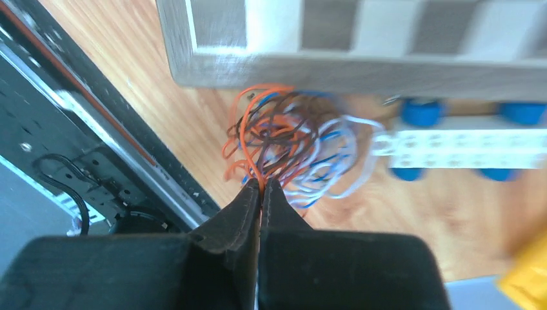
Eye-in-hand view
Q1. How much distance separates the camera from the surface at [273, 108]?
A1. roughly 20.1 centimeters

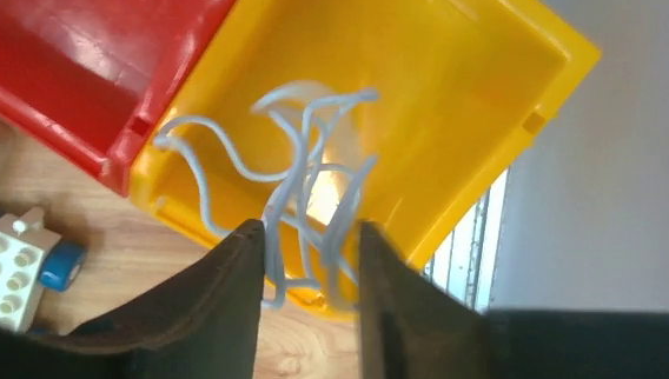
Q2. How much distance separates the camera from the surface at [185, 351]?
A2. roughly 6.4 centimeters

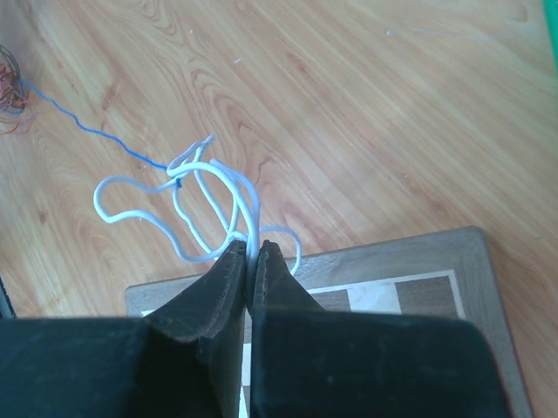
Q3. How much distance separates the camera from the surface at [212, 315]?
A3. roughly 7.6 centimeters

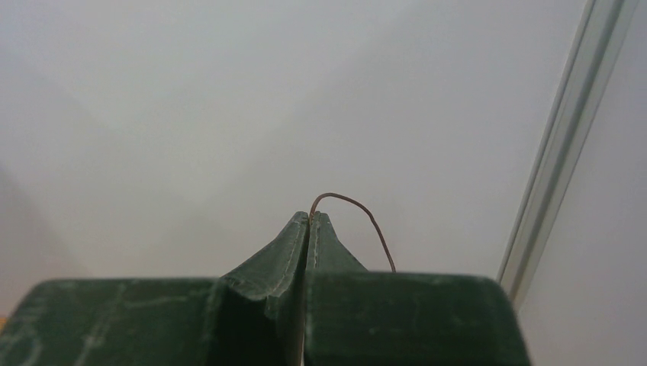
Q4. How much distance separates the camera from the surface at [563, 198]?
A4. roughly 38.4 centimeters

